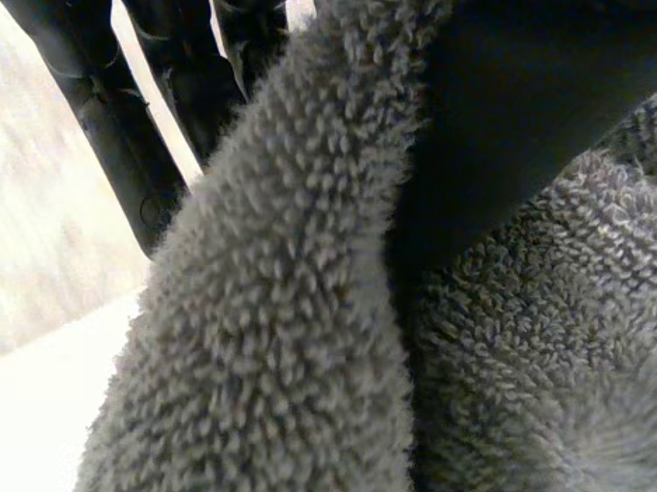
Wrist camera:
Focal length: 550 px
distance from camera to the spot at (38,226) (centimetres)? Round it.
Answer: 59 cm
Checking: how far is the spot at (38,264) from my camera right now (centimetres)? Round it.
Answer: 59 cm
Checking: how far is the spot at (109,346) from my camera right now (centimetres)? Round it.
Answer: 55 cm
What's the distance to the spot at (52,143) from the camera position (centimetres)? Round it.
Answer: 58 cm
